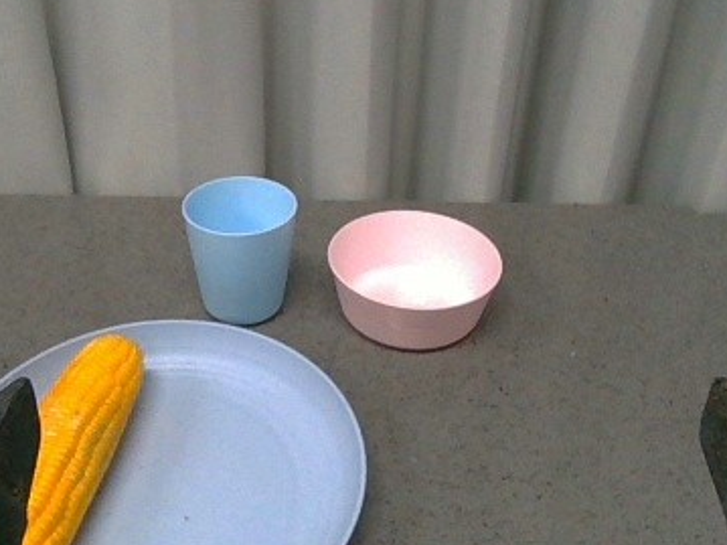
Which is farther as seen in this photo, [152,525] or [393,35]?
[393,35]

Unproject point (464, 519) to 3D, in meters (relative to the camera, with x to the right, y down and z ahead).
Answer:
(0.052, 0.129, 0.437)

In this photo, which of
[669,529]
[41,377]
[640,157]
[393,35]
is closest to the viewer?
[669,529]

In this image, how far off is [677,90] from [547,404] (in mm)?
352

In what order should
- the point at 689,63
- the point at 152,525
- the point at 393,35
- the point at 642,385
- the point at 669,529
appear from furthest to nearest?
the point at 689,63 → the point at 393,35 → the point at 642,385 → the point at 669,529 → the point at 152,525

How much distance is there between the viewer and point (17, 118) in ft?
2.122

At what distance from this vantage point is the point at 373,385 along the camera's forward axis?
520 millimetres

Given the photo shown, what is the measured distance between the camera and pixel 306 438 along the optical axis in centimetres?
46.5

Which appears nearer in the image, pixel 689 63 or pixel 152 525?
pixel 152 525

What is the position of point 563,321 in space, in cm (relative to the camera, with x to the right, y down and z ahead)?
(14.0, 3.3, 58.8)

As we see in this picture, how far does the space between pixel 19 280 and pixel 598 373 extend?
1.373 feet

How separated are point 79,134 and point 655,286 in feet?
1.599

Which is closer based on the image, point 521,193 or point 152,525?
point 152,525

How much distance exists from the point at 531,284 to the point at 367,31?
0.772 feet

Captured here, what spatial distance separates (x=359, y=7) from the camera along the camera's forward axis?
0.622m

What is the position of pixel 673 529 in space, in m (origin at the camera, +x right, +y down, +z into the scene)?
(0.159, 0.133, 0.442)

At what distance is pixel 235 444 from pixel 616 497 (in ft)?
0.690

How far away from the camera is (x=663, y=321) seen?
59.6cm

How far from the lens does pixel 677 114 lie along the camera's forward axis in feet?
2.392

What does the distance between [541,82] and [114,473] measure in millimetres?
485

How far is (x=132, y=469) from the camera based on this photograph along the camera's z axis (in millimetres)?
442

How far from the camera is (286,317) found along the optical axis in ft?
1.880

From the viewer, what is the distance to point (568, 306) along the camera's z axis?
0.606 meters
